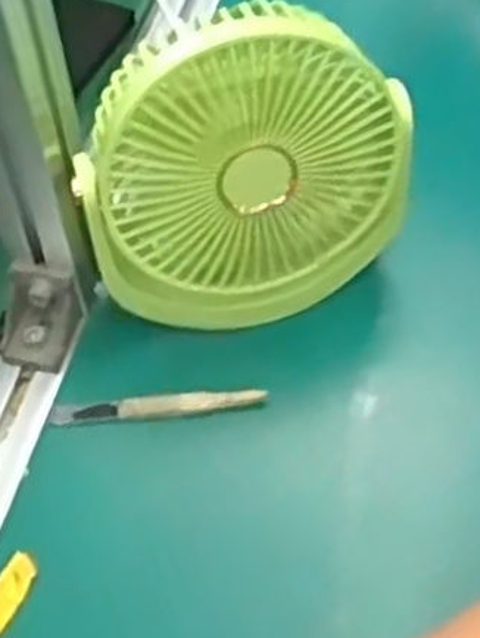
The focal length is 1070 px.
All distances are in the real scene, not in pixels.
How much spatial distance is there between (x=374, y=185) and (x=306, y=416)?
0.125 m

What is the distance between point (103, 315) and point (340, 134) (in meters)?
0.170

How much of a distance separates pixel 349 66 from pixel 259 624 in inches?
10.69

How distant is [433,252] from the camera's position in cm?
61.5

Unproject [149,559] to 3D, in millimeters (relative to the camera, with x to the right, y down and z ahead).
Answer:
(-45, 117, 532)

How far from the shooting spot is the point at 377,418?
565 mm

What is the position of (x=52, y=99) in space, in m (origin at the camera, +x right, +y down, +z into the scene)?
(-0.087, -0.102, 0.485)

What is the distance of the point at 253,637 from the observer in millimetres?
533

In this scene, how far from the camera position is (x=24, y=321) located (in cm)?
58.2

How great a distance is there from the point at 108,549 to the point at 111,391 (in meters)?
0.084

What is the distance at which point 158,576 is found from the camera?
531 mm

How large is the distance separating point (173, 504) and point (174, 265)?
0.120 metres

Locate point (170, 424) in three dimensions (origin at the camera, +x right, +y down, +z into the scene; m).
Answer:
(-0.036, 0.054, 0.554)

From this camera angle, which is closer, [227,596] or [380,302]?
[227,596]

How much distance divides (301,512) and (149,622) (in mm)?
93

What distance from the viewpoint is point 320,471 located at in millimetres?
557

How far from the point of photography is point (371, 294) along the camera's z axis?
23.77 inches

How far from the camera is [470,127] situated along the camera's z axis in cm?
67.0

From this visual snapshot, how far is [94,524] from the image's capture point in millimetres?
528
